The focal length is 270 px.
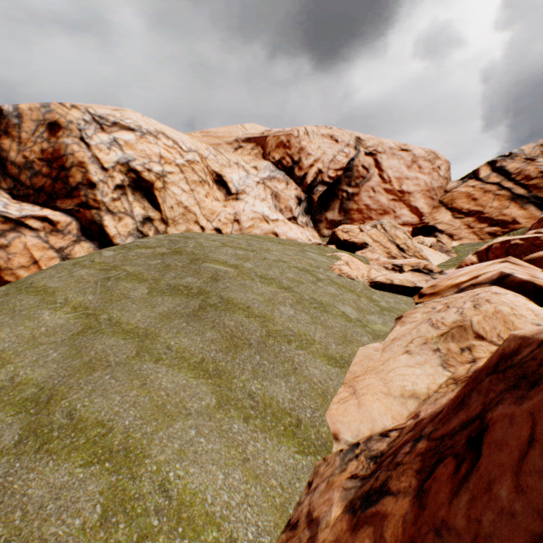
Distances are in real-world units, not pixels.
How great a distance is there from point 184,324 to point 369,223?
22524 mm

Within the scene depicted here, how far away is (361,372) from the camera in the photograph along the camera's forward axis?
862 centimetres

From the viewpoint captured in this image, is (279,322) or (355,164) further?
(355,164)

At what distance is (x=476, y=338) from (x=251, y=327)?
7.04 m

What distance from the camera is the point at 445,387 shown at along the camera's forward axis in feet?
21.7

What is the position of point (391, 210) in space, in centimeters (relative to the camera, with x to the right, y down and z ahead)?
(1628, -823, 3681)

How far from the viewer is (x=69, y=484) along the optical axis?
16.0ft

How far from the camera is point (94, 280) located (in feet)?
44.7

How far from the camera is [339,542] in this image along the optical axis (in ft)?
11.2

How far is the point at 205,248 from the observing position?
1695cm

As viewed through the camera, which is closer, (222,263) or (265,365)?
(265,365)

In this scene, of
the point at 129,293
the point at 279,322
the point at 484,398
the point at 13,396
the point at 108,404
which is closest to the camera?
the point at 484,398

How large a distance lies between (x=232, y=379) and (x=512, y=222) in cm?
3650

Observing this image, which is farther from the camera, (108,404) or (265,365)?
(265,365)

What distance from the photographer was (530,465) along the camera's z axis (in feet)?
6.42

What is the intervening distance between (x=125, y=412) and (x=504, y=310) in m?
10.7

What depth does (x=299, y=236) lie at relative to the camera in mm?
29828

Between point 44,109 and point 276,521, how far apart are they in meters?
26.4

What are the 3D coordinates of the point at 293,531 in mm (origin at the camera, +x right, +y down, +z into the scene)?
(378, 4366, 4559)

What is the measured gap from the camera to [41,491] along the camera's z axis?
15.7ft

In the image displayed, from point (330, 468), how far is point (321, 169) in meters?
33.7

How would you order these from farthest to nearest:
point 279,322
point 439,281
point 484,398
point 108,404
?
point 439,281, point 279,322, point 108,404, point 484,398

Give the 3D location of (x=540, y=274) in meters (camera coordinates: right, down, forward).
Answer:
(12.71, 0.14, 12.85)
